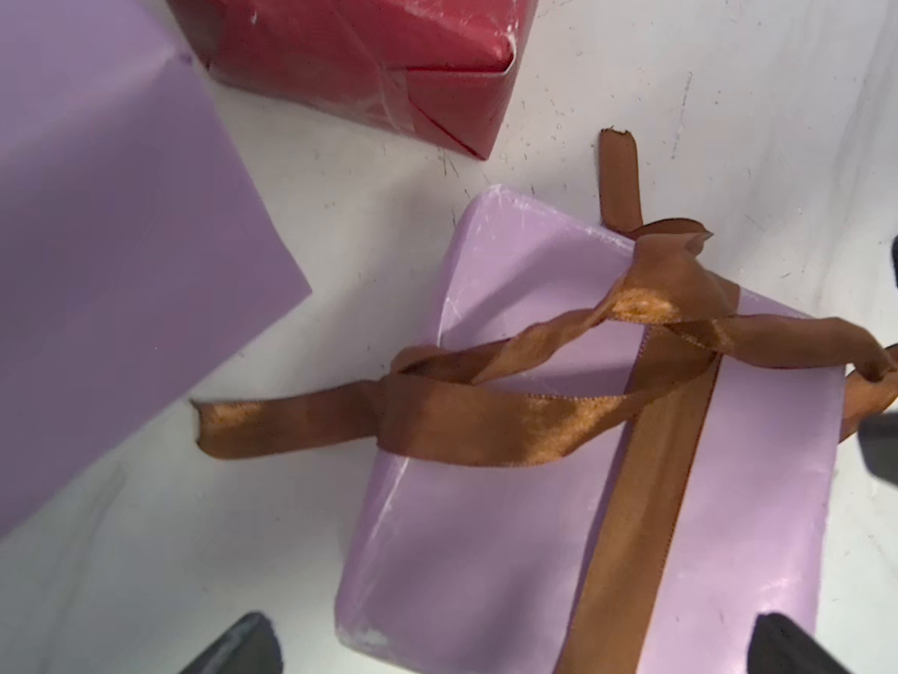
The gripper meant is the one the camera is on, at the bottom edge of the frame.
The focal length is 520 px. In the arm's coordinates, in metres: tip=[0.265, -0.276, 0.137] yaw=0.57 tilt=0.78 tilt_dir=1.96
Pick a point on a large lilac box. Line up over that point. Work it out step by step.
Large lilac box: at (469, 546)
Going straight down, the gripper lands at: (493, 606)
Offset right in the picture ~ -0.007 m
Offset up in the picture ~ 0.014 m
Picture right, in the arm's axes = (cos(yaw), sin(yaw)) = (cos(0.57), sin(0.57)) = (0.842, 0.540)
Picture up, in the arm's axes = (-sin(yaw), cos(yaw)) = (-0.540, 0.842)
Move = offset right * picture right + offset up * picture up = -0.007 * (0.842, 0.540) + 0.014 * (-0.540, 0.842) = (-0.013, 0.008) m
Goal = tip + move = (0.265, -0.276) + (-0.013, 0.008) = (0.252, -0.268) m
Distance to move = sqrt((-0.013)**2 + 0.008**2) = 0.015 m
Lined up to begin with (within 0.02 m)? 0.015 < 0.02, so yes
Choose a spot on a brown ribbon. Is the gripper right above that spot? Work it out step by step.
Brown ribbon: at (434, 412)
Going straight down, the gripper lands at: (493, 606)
Offset right in the picture ~ -0.017 m
Offset up in the picture ~ 0.045 m
Picture right, in the arm's axes = (cos(yaw), sin(yaw)) = (cos(0.57), sin(0.57)) = (0.842, 0.540)
Picture up, in the arm's axes = (-sin(yaw), cos(yaw)) = (-0.540, 0.842)
Move = offset right * picture right + offset up * picture up = -0.017 * (0.842, 0.540) + 0.045 * (-0.540, 0.842) = (-0.039, 0.029) m
Goal = tip + move = (0.265, -0.276) + (-0.039, 0.029) = (0.226, -0.247) m
Distance to move = sqrt((-0.039)**2 + 0.029**2) = 0.049 m
Lined up (within 0.02 m)? 0.049 >= 0.02, so no
